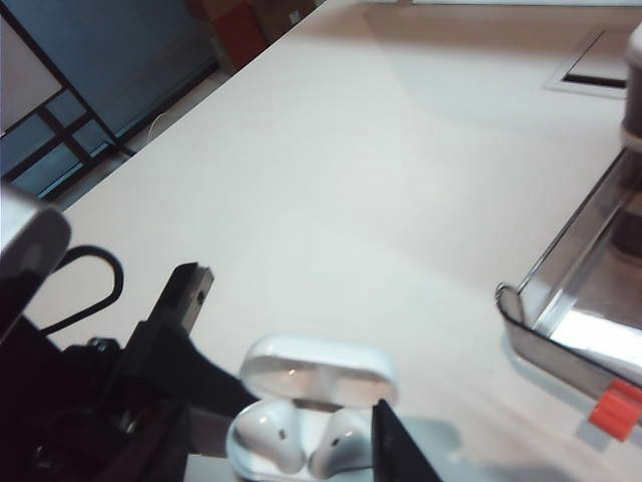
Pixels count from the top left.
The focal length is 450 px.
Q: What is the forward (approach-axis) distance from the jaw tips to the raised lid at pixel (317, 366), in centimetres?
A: roughly 2 centimetres
